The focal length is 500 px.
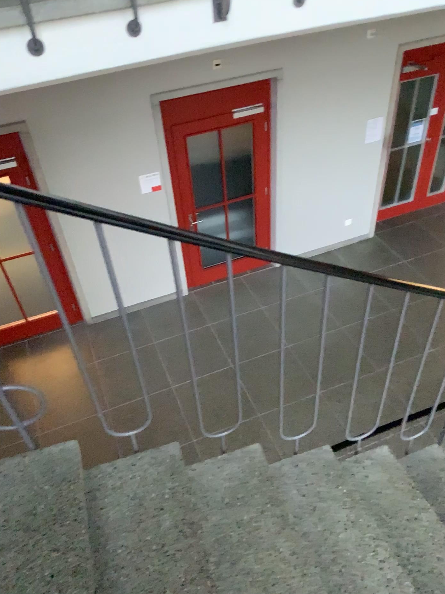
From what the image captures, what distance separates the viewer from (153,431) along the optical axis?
487 centimetres

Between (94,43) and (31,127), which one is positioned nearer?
(94,43)

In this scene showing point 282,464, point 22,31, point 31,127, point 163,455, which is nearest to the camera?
point 22,31

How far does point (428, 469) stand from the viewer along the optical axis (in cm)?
221

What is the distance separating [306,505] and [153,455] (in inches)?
23.2

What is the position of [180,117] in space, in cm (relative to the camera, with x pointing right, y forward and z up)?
(-41, 490, 175)

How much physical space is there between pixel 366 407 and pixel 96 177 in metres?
3.45

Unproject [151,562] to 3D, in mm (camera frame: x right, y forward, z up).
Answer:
(-195, 1392, -727)

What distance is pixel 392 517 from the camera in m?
1.91

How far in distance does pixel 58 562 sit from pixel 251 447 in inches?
31.5

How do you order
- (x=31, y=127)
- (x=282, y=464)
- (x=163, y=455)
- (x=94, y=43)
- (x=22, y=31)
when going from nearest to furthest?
1. (x=22, y=31)
2. (x=94, y=43)
3. (x=163, y=455)
4. (x=282, y=464)
5. (x=31, y=127)

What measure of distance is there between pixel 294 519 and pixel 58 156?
160 inches

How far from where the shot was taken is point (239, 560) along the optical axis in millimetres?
1542

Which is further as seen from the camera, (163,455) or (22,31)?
(163,455)

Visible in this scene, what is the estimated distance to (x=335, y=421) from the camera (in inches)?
183

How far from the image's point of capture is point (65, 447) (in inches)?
58.3

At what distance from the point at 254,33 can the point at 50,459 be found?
1.48m

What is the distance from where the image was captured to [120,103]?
463cm

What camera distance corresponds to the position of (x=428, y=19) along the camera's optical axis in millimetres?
2200

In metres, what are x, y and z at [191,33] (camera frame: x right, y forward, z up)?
(-0.10, 1.58, 0.83)

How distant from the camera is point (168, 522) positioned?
146 centimetres

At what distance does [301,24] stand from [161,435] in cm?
394
